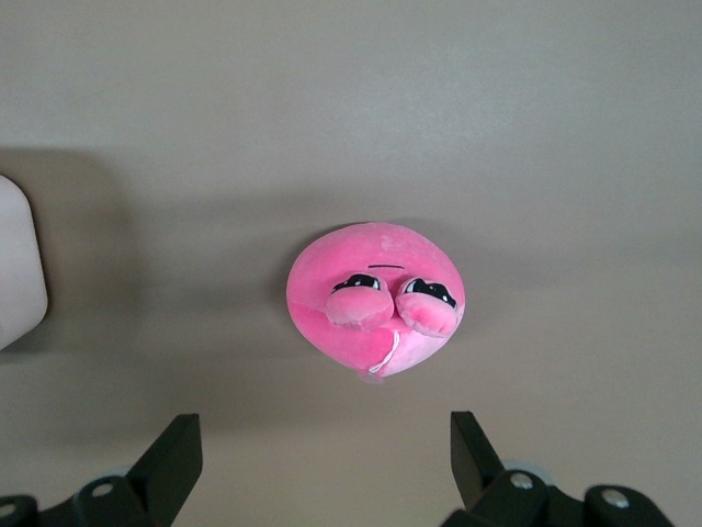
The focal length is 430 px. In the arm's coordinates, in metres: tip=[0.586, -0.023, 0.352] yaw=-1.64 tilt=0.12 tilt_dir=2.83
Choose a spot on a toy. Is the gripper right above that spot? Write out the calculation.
Toy: at (376, 296)
Going straight down, the gripper lands at: (344, 284)
Error right in the picture ≈ 0.025 m
Error up in the picture ≈ -0.005 m
Picture right, in the arm's axes = (cos(yaw), sin(yaw)) = (cos(-1.64), sin(-1.64)) = (-0.069, -0.998)
Picture up, in the arm's axes = (-sin(yaw), cos(yaw)) = (0.998, -0.069)
Move = error right × picture right + error up × picture up = 0.025 × (-0.069, -0.998) + (-0.005) × (0.998, -0.069) = (-0.007, -0.025) m
Target = tip + move = (0.586, -0.023) + (-0.007, -0.025) = (0.579, -0.048) m
Distance to move = √((-0.007)² + (-0.025)²) = 0.026 m
Lined up (within 0.02 m)? 0.026 ≥ 0.02, so no
